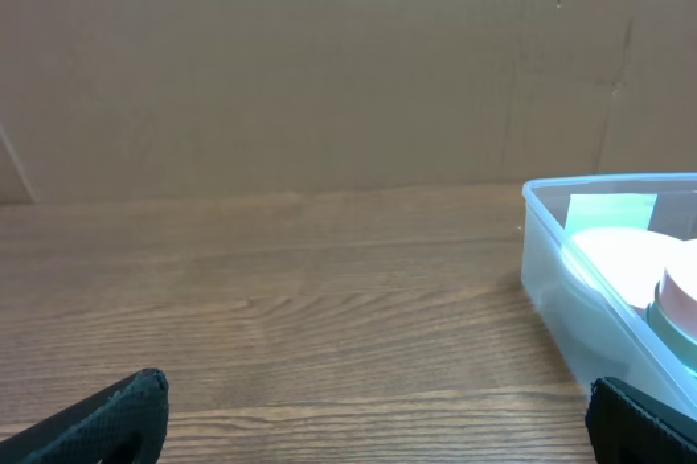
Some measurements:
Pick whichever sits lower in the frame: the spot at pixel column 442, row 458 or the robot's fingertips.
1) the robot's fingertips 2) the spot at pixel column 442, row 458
2
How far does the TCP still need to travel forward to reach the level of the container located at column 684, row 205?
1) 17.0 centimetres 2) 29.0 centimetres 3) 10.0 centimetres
2
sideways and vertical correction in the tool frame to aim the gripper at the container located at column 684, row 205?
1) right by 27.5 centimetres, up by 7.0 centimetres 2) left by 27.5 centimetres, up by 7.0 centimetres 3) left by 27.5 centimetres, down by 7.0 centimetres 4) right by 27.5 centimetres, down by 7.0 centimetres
4
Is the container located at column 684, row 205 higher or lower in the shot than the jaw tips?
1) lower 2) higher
2
